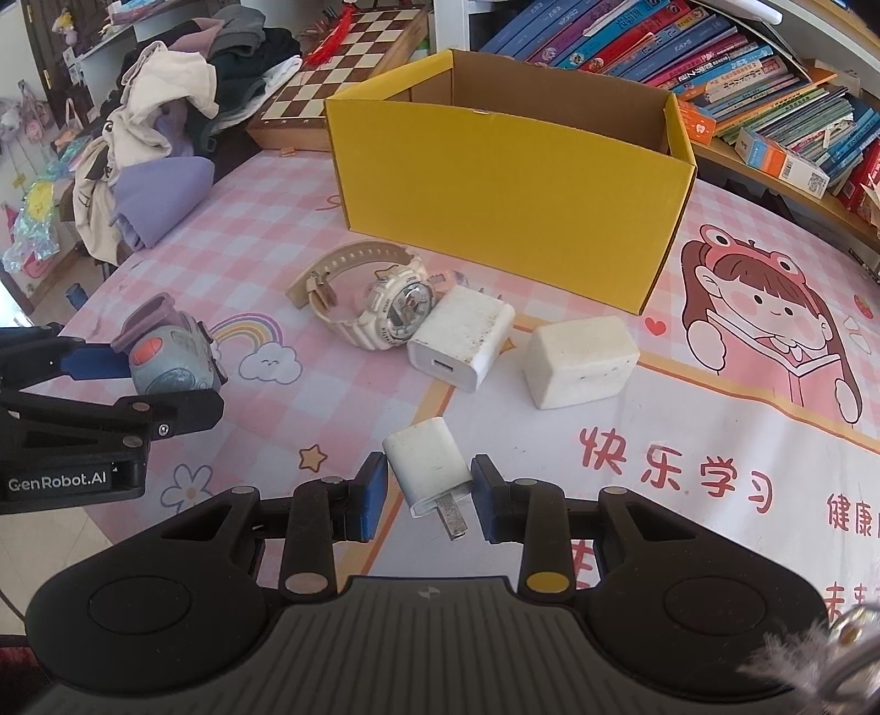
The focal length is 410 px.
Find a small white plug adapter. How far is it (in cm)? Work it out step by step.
Location: (426, 468)
Opposite edges: (403, 495), (467, 467)
Span in the image = sqrt((467 - 403)**2 + (495 - 467)**2) = 70 px
Physical span ~ 2.3 cm
Depth = focal length * physical span / span in the image = 410 * 2.3 / 70 = 13.5 cm
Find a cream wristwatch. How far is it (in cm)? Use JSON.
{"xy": [380, 300], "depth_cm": 21.6}
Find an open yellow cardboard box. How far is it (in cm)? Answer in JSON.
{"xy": [511, 182], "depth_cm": 22.5}
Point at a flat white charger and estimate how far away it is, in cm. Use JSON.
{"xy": [462, 339], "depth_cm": 21.7}
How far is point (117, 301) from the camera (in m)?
0.30
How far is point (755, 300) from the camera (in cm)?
26.6
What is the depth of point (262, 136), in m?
0.43
